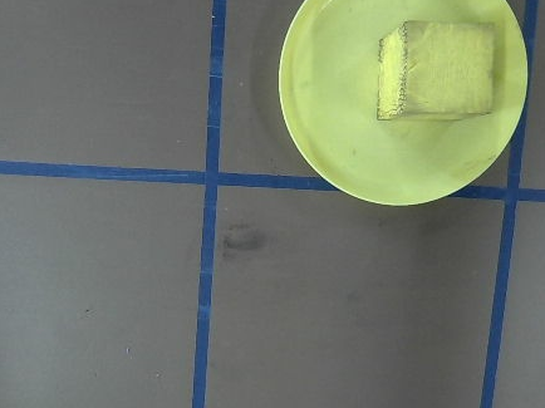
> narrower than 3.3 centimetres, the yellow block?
no
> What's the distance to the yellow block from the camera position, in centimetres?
39.0 centimetres
